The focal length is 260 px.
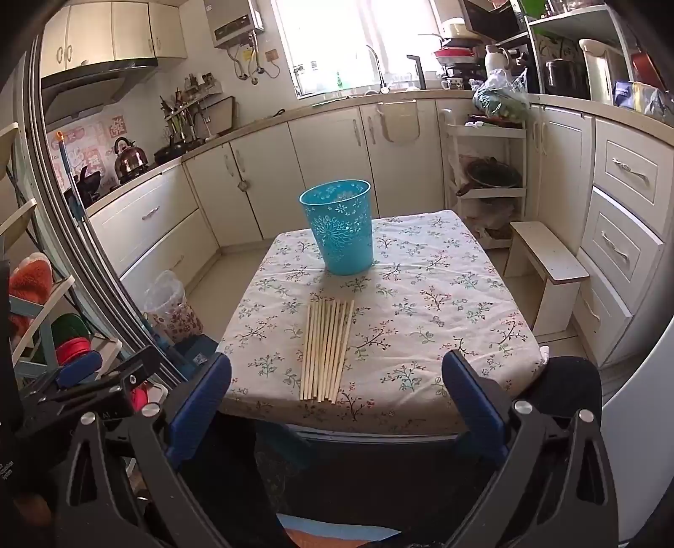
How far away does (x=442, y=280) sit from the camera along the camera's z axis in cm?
43.8

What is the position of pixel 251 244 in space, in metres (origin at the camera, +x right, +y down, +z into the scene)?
(-0.567, -0.252, 1.642)

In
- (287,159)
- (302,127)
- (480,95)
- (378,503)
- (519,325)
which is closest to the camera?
(519,325)

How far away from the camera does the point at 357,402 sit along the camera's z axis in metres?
0.292

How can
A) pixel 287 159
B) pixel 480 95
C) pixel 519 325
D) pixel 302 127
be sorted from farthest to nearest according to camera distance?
pixel 287 159
pixel 302 127
pixel 480 95
pixel 519 325

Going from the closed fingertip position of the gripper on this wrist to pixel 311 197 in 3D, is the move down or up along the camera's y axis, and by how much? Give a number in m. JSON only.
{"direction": "up", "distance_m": 0.205}

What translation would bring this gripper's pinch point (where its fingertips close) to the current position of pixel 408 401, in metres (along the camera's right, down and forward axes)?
(0.084, 0.106, 0.149)

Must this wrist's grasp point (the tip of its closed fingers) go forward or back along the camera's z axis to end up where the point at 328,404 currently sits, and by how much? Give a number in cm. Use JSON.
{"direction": "forward", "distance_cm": 17.0}

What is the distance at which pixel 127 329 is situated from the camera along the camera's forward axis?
53.8cm

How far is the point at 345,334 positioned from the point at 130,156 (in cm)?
170.0

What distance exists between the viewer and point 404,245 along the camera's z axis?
558 mm

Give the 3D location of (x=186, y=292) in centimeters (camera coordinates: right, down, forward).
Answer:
(-91.5, 6.0, 138.3)

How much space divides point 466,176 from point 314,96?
3.932ft

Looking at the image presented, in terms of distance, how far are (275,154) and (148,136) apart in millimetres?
1305

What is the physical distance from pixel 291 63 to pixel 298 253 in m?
1.631

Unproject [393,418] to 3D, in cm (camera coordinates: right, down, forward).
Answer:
(6.8, 16.6, 28.0)

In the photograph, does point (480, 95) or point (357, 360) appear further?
point (480, 95)

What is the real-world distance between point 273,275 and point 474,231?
0.987m

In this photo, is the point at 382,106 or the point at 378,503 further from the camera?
the point at 382,106

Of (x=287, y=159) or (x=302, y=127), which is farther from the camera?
(x=287, y=159)

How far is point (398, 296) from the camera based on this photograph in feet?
1.421

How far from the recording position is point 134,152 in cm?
109.6

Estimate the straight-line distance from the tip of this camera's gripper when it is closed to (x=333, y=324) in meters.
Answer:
0.285

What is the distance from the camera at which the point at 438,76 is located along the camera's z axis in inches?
46.85

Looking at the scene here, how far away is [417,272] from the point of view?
47.5cm

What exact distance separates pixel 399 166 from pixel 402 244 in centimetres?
82.4

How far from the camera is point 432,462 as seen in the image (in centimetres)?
52.3
